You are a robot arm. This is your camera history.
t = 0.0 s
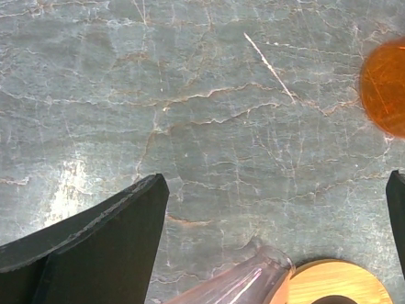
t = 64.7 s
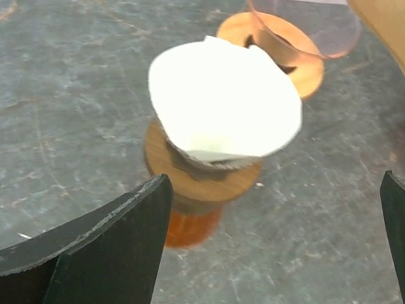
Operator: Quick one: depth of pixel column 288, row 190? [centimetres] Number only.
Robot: 49.9
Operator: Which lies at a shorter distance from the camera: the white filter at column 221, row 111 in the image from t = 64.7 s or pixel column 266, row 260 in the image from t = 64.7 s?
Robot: white filter at column 221, row 111 in the image from t = 64.7 s
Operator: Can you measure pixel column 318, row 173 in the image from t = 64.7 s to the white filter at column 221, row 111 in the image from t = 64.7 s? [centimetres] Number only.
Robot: 30.1
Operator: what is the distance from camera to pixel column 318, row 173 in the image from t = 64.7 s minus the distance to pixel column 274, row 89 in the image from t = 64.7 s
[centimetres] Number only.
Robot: 23.8
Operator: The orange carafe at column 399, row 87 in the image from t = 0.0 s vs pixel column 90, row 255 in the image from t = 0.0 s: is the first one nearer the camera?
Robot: No.
